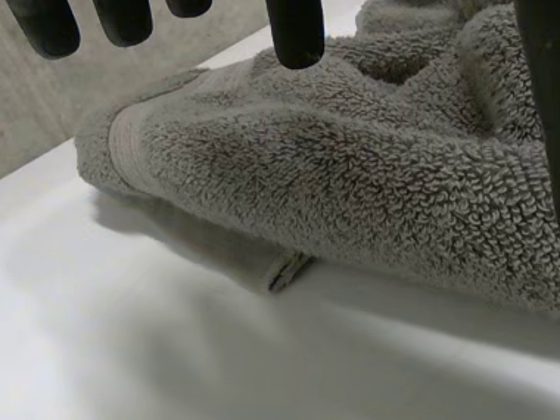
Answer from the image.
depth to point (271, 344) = 19 cm
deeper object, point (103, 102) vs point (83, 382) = point (103, 102)
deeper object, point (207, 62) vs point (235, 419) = point (207, 62)
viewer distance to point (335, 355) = 17 cm
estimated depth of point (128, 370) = 20 cm
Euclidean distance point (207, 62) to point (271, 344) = 54 cm
